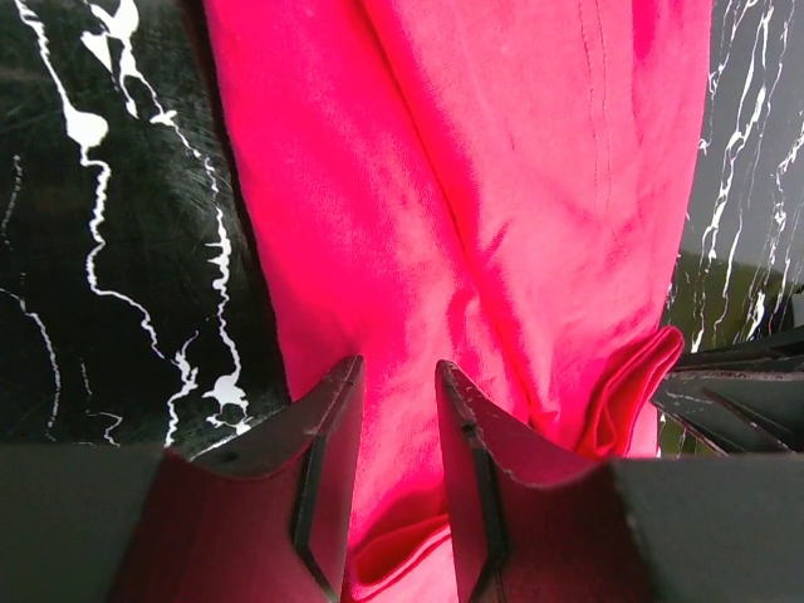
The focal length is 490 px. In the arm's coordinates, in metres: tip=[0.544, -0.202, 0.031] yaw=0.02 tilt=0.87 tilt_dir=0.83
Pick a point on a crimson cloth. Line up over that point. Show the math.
Crimson cloth: at (465, 170)
Spot straight below the gripper: (385, 363)
Offset right in the picture ≈ 0.028 m
Offset up in the picture ≈ 0.058 m
Picture right, in the arm's axes = (cos(yaw), sin(yaw)) = (cos(0.02), sin(0.02)) = (1.000, 0.020)
Picture up, in the arm's axes = (-sin(yaw), cos(yaw)) = (-0.020, 1.000)
Move = offset right × picture right + offset up × picture up = 0.028 × (1.000, 0.020) + 0.058 × (-0.020, 1.000) = (0.027, 0.059) m
Goal = tip + move = (0.544, -0.202) + (0.027, 0.059) = (0.571, -0.143) m
Length of the move = √(0.027² + 0.059²) = 0.065 m
Lined up before the move (within 0.02 m)? 0.065 ≥ 0.02, so no
